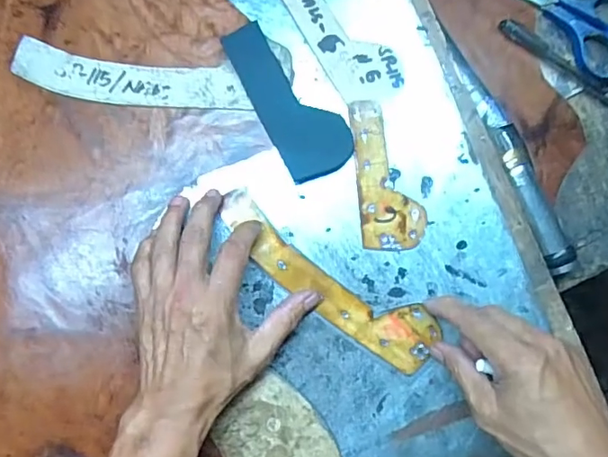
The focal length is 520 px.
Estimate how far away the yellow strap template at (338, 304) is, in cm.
39.7
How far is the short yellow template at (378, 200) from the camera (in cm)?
40.4
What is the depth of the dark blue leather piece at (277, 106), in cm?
40.2
